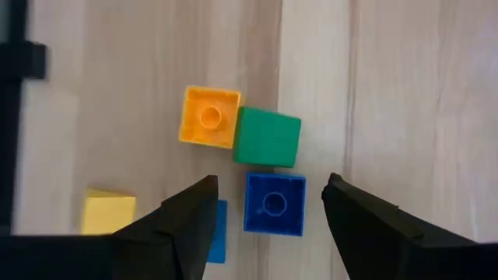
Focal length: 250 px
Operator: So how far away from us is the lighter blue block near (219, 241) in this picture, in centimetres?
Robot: It's 15.3 cm away.
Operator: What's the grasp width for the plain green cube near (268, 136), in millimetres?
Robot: Best guess: 36 mm.
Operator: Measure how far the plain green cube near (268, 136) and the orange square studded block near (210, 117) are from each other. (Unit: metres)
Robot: Somewhere around 0.034 m.
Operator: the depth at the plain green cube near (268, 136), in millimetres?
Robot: I'd estimate 133 mm.
